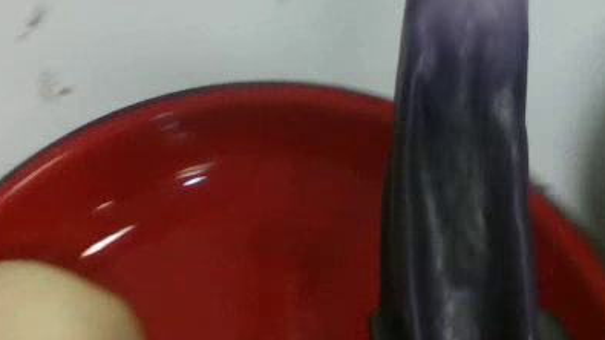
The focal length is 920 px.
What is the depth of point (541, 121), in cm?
32.7
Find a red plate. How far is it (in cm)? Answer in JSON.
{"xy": [232, 225], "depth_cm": 32.4}
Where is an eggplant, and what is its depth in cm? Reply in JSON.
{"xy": [461, 210], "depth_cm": 16.2}
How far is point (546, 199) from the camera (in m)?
0.278
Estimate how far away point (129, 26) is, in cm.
37.0
